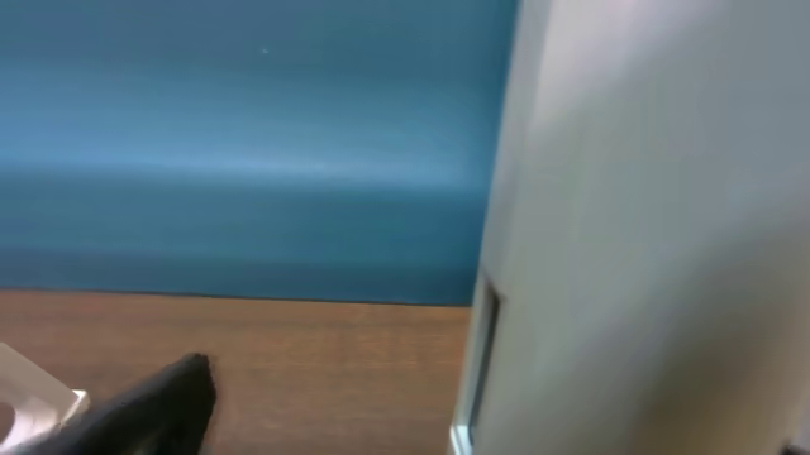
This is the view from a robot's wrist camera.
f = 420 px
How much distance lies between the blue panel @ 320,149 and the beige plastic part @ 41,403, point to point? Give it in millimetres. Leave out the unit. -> 258
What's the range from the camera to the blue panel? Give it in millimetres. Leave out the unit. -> 376
